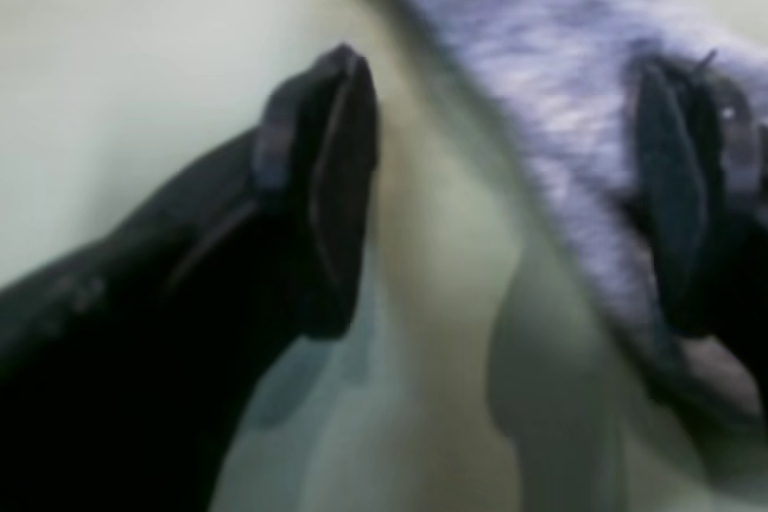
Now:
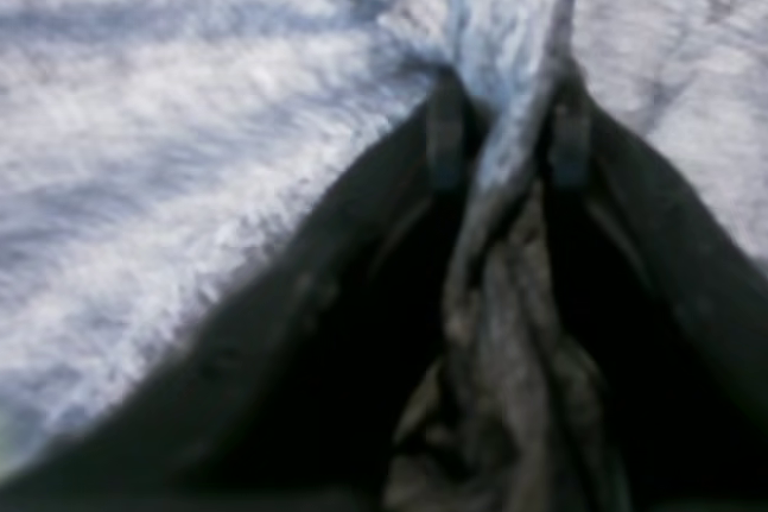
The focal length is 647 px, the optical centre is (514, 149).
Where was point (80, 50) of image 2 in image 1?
out of view
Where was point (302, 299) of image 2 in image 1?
on the gripper
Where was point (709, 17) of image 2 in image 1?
out of view
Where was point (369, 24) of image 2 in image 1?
out of view
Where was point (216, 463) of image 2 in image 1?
on the gripper
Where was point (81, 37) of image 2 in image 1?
out of view
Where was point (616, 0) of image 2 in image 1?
out of view
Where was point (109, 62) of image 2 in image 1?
out of view
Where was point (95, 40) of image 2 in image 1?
out of view
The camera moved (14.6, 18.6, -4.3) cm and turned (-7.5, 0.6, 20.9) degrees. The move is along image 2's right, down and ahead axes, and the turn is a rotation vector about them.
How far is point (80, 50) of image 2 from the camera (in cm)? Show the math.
Match in image 1: out of view, so can't triangulate
Depth by eye ≈ 13.2 cm
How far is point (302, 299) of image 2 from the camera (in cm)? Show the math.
Match in image 1: it moves with the camera, so can't triangulate
Depth by eye ≈ 6.9 cm
